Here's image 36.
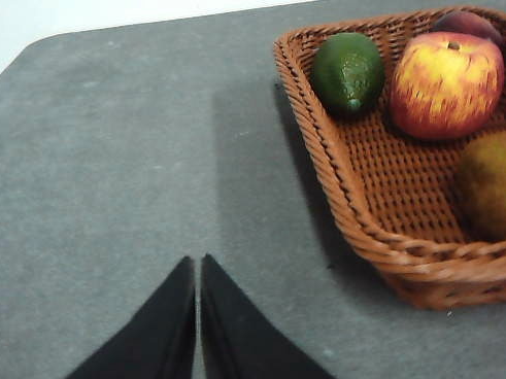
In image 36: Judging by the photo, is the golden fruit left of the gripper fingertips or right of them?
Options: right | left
right
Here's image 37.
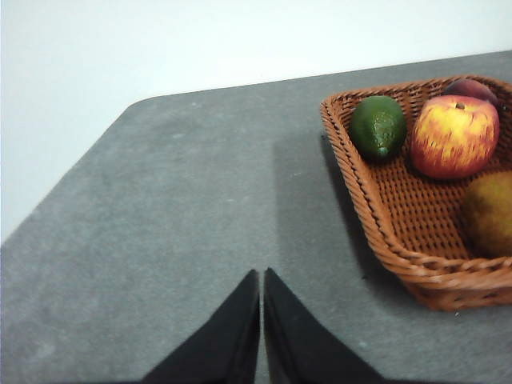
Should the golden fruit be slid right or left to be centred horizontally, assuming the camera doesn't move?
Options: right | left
left
